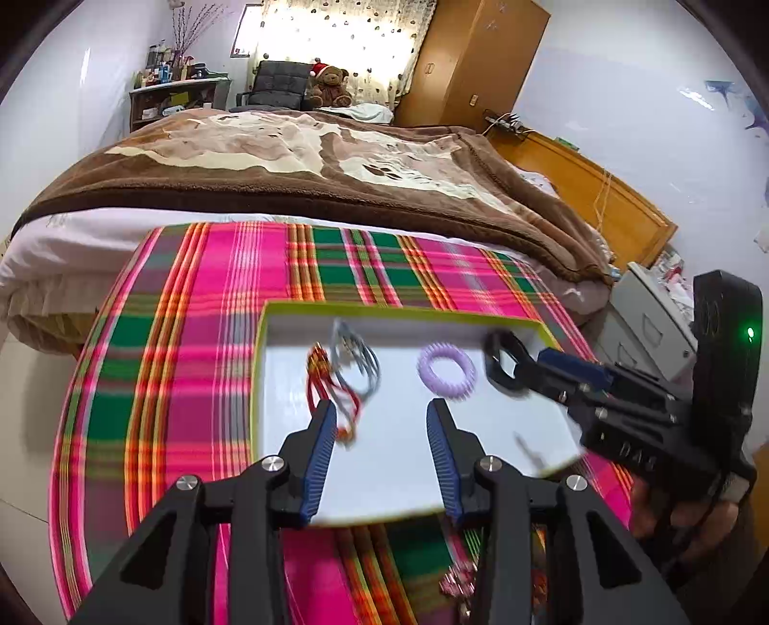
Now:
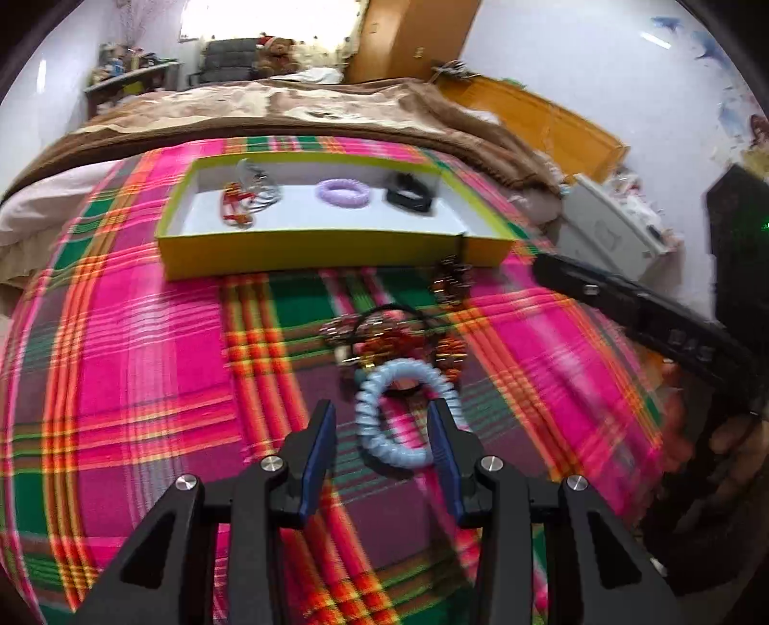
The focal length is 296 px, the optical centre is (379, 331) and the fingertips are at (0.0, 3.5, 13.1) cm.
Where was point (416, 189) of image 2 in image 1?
[514, 349]
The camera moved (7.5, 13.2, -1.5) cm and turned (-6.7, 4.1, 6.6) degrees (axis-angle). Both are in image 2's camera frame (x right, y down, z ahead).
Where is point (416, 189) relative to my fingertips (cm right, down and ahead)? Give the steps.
In image 1: (514, 349)
Lens distortion: too large to triangulate
Depth: about 31.0 cm
Right of the camera: about 4.2 cm
Down from the camera: about -16.3 cm
Offset = (right, down, depth) - fingertips = (4.2, -16.3, 31.0) - (0.0, 3.5, 13.1) = (4.2, -19.8, 17.9) cm
Is that point where the fingertips would close? no
